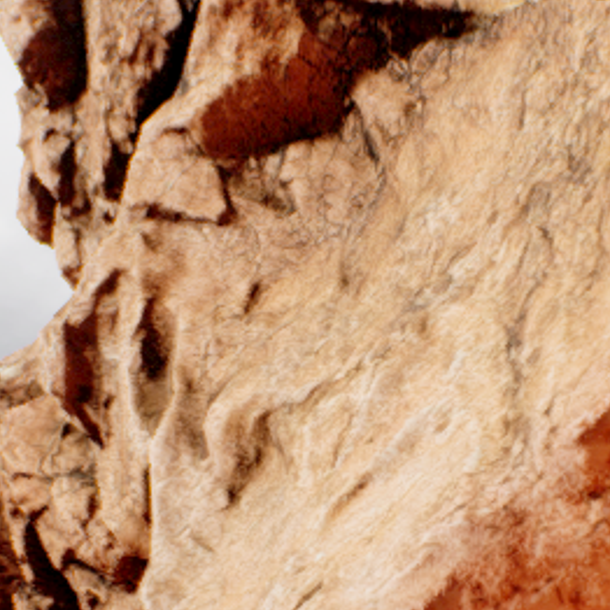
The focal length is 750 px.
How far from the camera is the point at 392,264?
44.0ft

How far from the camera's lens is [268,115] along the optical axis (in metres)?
17.1

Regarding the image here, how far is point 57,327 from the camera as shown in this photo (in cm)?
1540

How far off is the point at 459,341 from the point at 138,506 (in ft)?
22.6

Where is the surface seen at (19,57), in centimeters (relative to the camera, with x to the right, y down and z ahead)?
(-664, -554, 2066)

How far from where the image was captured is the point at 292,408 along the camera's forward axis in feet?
38.3

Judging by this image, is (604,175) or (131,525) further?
(131,525)

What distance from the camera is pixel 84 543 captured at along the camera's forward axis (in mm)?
15633

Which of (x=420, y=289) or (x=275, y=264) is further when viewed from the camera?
(x=275, y=264)

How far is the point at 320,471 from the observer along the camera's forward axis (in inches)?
417

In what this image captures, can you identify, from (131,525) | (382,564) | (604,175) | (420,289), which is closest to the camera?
(382,564)

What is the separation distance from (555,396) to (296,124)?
10186mm

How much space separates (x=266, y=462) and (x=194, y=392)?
7.15ft

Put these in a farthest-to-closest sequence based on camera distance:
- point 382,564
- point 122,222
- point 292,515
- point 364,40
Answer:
point 364,40, point 122,222, point 292,515, point 382,564

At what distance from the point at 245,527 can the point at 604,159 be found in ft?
25.9

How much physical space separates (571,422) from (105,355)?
954 cm

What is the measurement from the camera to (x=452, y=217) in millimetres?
13247

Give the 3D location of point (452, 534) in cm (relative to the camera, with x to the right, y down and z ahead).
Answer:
(176, 275, 848)

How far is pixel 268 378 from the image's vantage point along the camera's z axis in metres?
12.4

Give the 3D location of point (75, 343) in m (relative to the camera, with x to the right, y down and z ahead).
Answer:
(-4.34, 0.89, 15.16)

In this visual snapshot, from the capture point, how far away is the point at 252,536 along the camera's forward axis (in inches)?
419

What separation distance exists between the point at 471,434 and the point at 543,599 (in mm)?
2337
